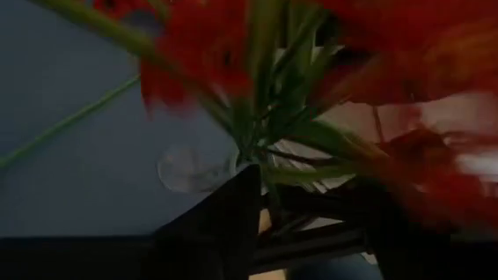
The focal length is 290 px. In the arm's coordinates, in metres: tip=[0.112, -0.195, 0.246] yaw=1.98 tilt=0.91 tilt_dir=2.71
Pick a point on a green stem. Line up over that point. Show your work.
Green stem: at (69, 121)
Where the gripper would land: (124, 183)
Gap right in the image ~ -0.052 m
Gap up in the image ~ 0.055 m
Image right, in the arm's axes = (cos(yaw), sin(yaw)) = (cos(1.98), sin(1.98)) = (-0.398, 0.917)
Image up, in the arm's axes = (-sin(yaw), cos(yaw)) = (-0.917, -0.398)
Move = gap right * image right + gap up * image up = -0.052 * (-0.398, 0.917) + 0.055 * (-0.917, -0.398) = (-0.030, -0.070) m
Goal = tip + move = (0.112, -0.195) + (-0.030, -0.070) = (0.082, -0.265) m
Length of the move = sqrt((-0.030)**2 + (-0.070)**2) = 0.076 m
Lined up already (within 0.02 m)? 0.076 >= 0.02, so no
